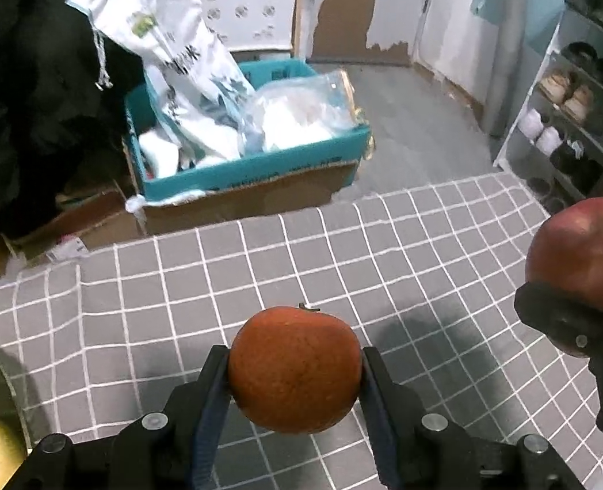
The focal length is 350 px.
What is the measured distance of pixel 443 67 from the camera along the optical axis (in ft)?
5.147

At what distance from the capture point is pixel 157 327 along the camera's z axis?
278 millimetres

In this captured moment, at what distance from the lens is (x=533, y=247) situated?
0.130 meters

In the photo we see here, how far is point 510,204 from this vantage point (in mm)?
428

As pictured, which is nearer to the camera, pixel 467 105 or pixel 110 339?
pixel 110 339

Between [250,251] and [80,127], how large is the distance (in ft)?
1.288

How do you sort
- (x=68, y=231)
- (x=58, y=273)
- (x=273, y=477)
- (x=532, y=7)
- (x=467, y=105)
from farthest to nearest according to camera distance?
(x=467, y=105) → (x=532, y=7) → (x=68, y=231) → (x=58, y=273) → (x=273, y=477)

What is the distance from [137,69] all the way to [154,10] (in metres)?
0.143

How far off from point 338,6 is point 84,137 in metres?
1.372

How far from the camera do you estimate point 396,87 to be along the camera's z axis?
4.950ft

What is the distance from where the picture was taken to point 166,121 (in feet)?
1.551

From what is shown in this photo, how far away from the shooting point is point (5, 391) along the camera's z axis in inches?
7.48

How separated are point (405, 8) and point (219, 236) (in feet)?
5.706

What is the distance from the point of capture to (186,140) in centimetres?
48.9

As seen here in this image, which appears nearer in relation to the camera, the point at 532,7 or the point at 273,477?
the point at 273,477

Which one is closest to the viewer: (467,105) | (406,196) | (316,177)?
(406,196)

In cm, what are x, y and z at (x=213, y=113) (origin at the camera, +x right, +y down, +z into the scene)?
(-12.9, -19.6, 48.9)

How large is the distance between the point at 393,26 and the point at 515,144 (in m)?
0.902

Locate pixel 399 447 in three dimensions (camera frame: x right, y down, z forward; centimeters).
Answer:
(2.1, 4.3, 6.5)

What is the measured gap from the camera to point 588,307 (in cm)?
9.5

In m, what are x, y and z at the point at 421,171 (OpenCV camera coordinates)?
(0.395, -0.243, 1.103)

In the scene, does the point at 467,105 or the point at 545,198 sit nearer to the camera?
the point at 545,198

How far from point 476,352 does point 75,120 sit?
63.5cm
